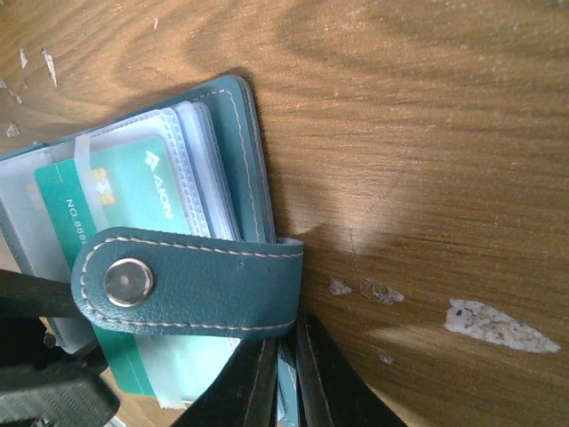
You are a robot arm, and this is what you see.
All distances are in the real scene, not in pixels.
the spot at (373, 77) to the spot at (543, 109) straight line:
2.8 cm
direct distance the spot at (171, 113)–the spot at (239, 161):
2.1 cm
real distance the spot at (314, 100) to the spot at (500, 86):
3.4 cm
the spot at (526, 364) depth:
6.5 cm
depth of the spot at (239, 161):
8.4 cm
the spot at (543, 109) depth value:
5.2 cm
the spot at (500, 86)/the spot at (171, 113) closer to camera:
The spot at (500, 86)
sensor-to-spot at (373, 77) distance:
6.5 cm
